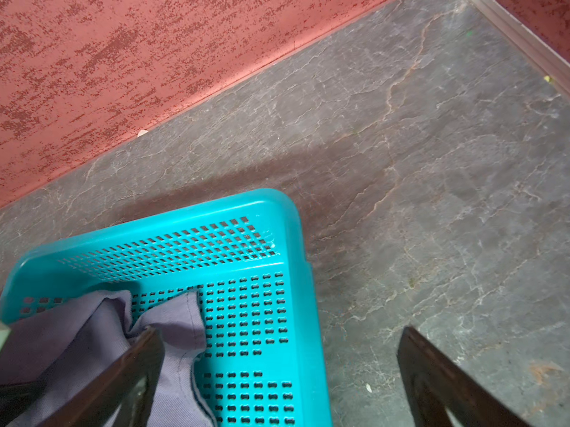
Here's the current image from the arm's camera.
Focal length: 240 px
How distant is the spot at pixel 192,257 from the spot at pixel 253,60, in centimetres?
33.6 cm
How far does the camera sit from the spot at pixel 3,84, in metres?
0.352 m
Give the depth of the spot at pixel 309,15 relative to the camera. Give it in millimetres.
383 mm
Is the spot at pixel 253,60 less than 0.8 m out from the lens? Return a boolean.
True
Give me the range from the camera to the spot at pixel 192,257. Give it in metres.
0.279 m
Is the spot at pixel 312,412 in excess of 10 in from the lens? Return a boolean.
False
